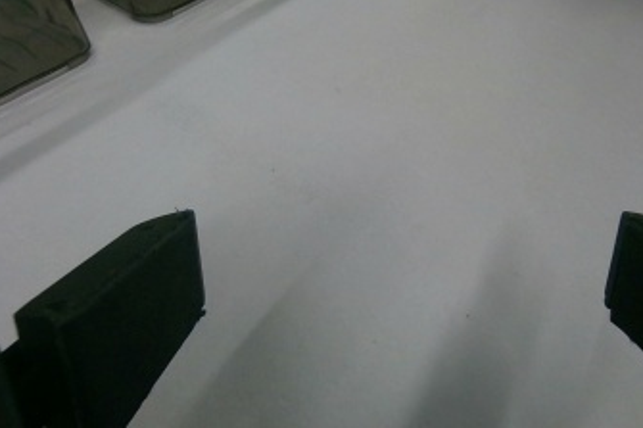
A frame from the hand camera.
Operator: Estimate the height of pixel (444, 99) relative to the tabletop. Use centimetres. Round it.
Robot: 0
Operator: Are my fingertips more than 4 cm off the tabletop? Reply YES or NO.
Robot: NO
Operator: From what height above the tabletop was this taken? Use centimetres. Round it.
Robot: 12
